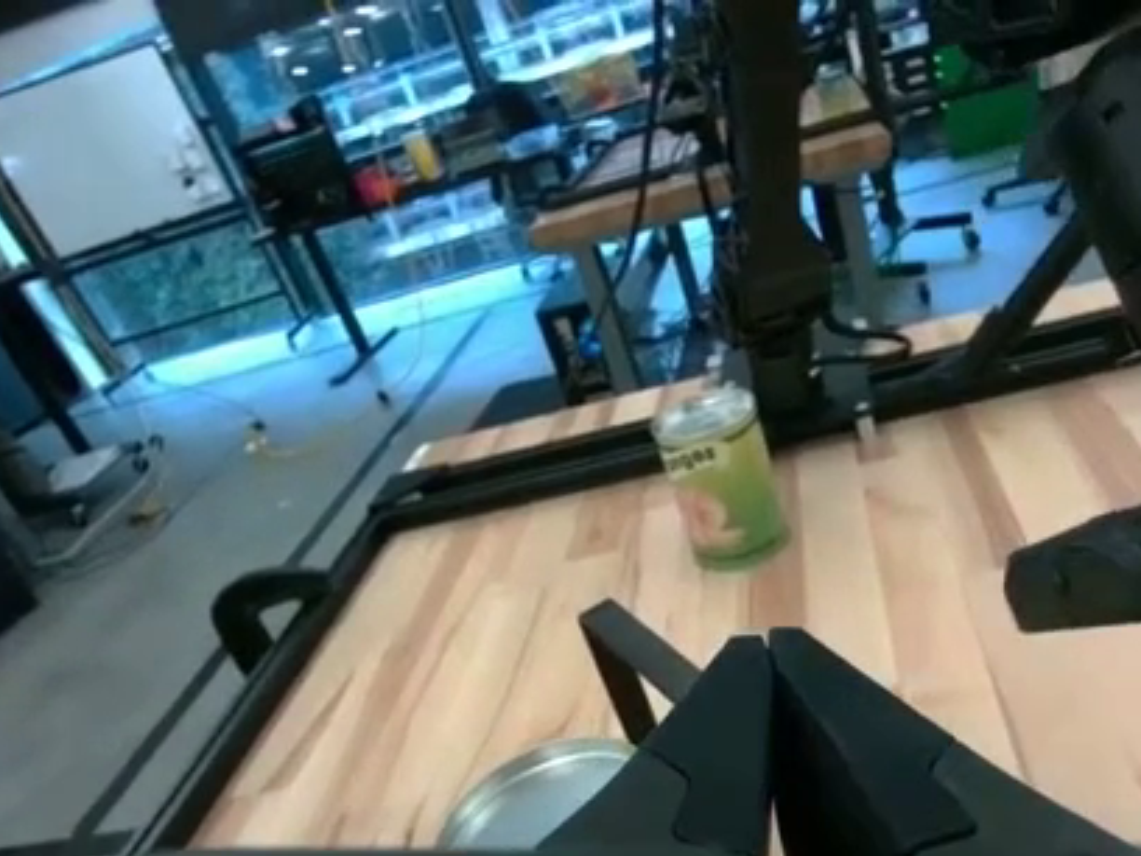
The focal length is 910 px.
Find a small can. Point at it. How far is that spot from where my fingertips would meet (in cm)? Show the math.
Where the fingertips would meet: pixel (761, 671), depth ≈ 11.0 cm
Small can: pixel (708, 429), depth ≈ 55.4 cm
Ahead = object depth - fingertip depth = 55.4 - 11.0 = 44.4 cm
Right of the fingertips ≈ 0.9 cm
Down from the fingertips ≈ -7.0 cm
Straight-line distance = √(ahead² + right² + down²) = √(44.4² + 0.9² + (-7.0)²) = 45.0 cm
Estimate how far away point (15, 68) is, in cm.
456.8
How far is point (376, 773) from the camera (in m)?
0.516
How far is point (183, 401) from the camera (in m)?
5.079
